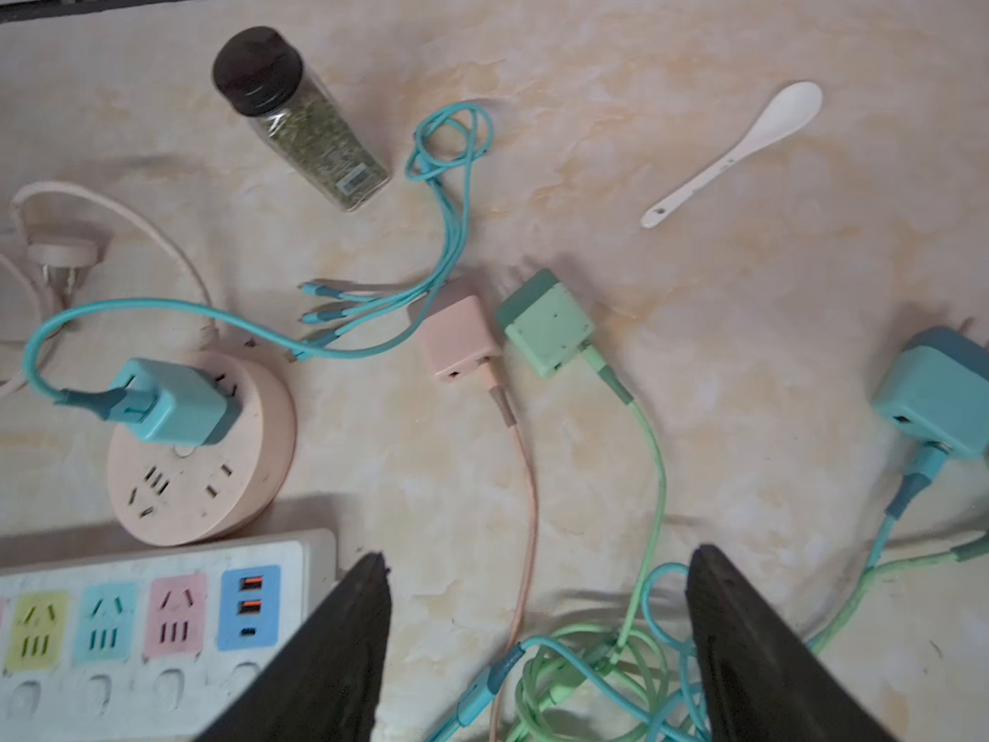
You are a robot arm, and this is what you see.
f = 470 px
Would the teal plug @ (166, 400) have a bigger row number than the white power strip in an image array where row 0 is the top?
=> no
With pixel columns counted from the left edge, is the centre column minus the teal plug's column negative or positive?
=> positive
